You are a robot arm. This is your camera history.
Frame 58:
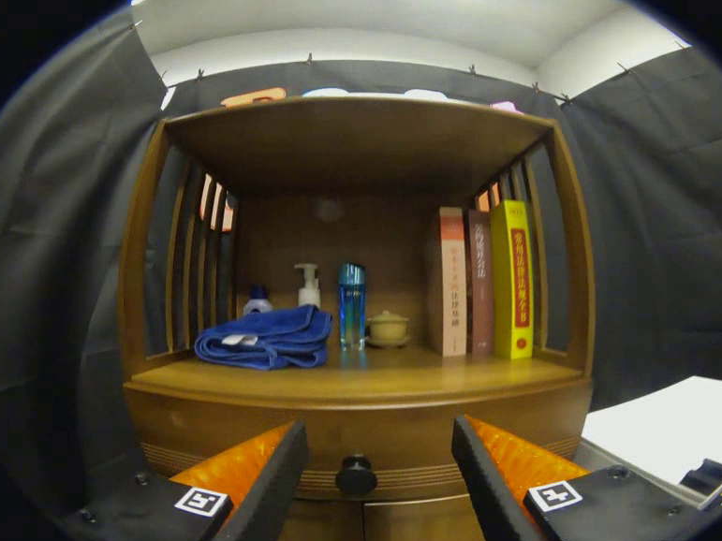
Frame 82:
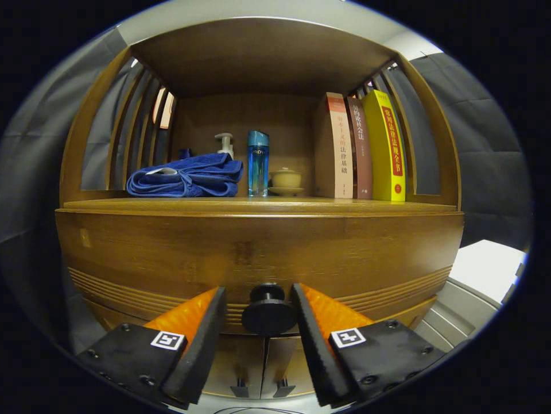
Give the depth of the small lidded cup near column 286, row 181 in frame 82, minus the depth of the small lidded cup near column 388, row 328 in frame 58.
-0.122 m

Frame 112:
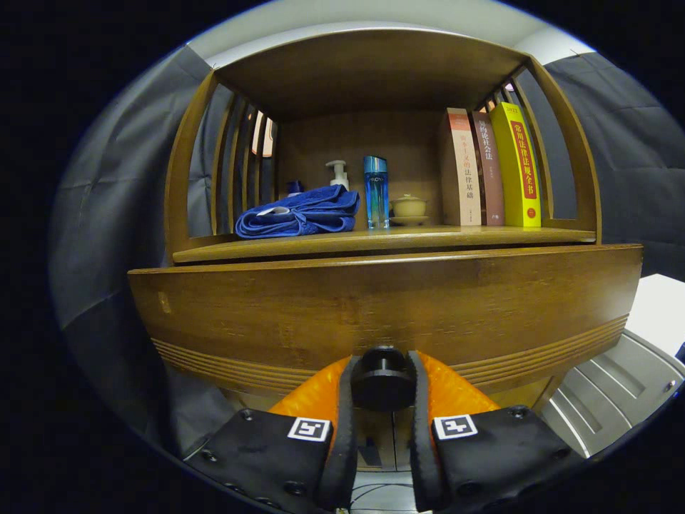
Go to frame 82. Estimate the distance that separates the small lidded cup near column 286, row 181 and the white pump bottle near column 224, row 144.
0.208 m

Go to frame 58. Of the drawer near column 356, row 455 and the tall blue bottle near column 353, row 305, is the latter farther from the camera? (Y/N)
Y

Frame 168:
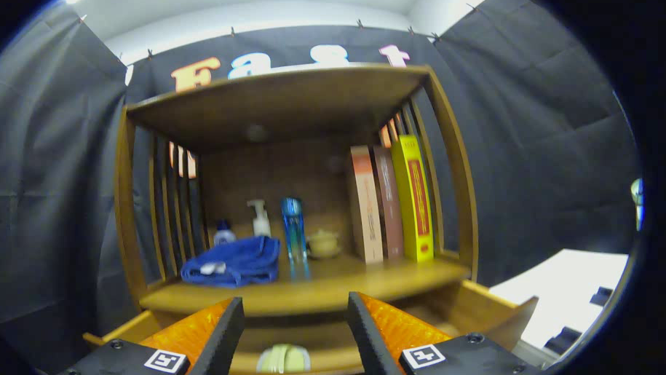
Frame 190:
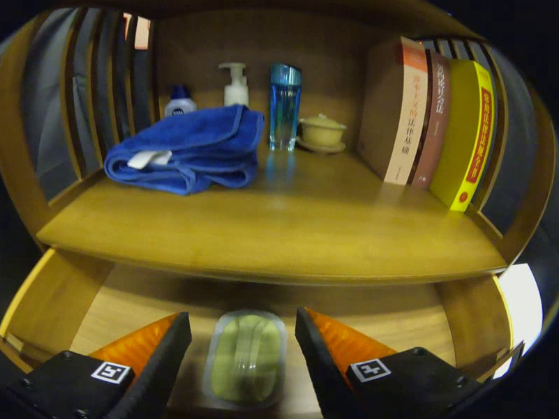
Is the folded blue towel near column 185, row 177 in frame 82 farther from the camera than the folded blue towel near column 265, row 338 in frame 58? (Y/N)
N

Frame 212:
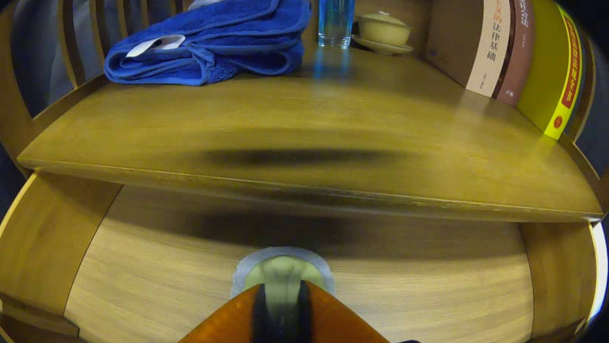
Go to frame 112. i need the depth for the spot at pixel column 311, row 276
0.147 m

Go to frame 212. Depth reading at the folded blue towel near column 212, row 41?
0.152 m

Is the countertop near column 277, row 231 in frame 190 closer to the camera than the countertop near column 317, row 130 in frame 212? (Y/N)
N

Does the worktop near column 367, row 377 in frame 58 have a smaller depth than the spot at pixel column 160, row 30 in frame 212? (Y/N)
N

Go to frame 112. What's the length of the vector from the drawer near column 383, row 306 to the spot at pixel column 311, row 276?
0.050 m

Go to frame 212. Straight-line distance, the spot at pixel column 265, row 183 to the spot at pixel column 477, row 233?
0.237 m

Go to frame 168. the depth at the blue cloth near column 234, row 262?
0.400 m

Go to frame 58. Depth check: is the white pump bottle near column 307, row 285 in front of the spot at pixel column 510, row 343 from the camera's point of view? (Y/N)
N

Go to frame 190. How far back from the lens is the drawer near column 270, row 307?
0.234 m

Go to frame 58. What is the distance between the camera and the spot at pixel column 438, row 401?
0.266 m

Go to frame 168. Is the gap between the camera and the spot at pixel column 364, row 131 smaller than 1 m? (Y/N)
Y

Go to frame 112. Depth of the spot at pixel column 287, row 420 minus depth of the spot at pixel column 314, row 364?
-0.090 m

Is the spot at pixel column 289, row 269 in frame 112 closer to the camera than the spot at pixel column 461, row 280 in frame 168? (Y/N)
Y

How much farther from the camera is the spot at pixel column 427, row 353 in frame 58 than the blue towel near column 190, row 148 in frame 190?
0.280 m

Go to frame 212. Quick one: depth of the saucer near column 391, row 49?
0.292 m

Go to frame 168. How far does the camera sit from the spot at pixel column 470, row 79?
1.151 m

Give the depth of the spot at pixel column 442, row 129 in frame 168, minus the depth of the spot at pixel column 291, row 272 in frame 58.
-0.291 m

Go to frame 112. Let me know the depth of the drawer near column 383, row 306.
0.142 m

